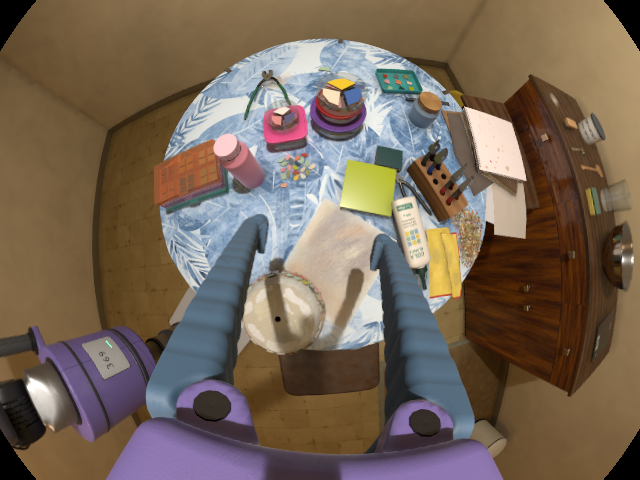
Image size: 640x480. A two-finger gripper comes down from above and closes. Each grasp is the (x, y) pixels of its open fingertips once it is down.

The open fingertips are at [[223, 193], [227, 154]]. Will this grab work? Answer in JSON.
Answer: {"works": false, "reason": "finger_hits_object"}

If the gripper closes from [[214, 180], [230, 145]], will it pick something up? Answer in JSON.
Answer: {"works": false, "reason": "finger_hits_object"}

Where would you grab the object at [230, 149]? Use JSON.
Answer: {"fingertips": [[218, 164], [245, 141]]}

